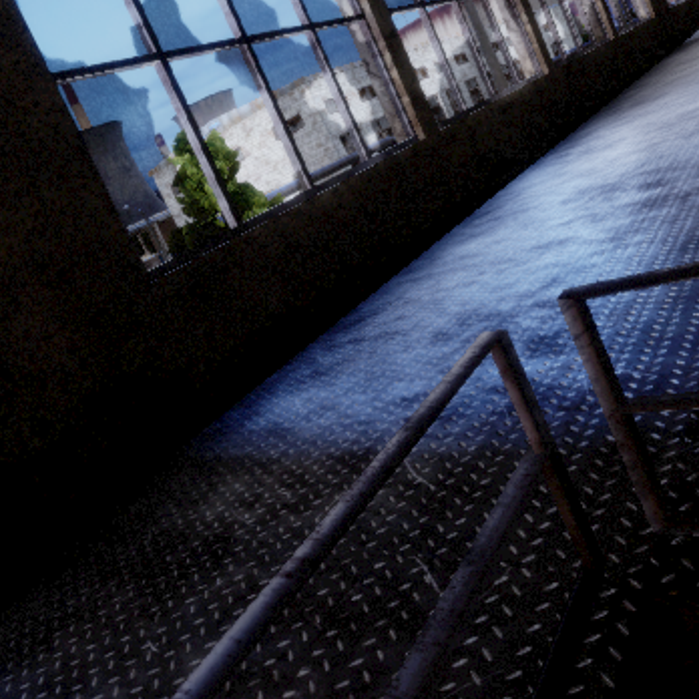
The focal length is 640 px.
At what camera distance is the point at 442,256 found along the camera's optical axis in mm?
5508

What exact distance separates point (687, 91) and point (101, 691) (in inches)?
364

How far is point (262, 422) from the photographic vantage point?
350 cm

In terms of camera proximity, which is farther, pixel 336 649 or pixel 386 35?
pixel 386 35

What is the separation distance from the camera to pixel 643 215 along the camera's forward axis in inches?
166

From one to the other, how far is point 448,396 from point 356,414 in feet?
6.41

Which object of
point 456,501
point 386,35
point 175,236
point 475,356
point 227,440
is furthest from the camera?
point 175,236

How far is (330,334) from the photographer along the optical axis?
15.2 ft

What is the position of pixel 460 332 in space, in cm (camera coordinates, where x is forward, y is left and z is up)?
(358, -56, 11)

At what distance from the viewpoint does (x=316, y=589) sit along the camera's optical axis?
1.99m

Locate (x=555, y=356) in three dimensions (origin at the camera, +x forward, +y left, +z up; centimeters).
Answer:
(284, -82, -1)

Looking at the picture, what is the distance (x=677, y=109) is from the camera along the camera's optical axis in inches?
296

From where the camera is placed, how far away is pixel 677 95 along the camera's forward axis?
8.55m

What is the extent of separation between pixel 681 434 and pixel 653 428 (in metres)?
0.09

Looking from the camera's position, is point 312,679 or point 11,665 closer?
point 312,679

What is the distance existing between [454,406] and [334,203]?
2.75 metres

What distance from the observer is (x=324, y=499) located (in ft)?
8.11

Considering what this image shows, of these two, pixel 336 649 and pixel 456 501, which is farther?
pixel 456 501

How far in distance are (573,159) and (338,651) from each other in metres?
6.73

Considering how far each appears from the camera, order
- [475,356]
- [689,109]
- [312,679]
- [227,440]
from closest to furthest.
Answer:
1. [475,356]
2. [312,679]
3. [227,440]
4. [689,109]

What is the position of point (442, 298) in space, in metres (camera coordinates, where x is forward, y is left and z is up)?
(4.33, -0.57, 0.35)

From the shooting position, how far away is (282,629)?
6.17ft

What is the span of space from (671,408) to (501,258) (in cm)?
338
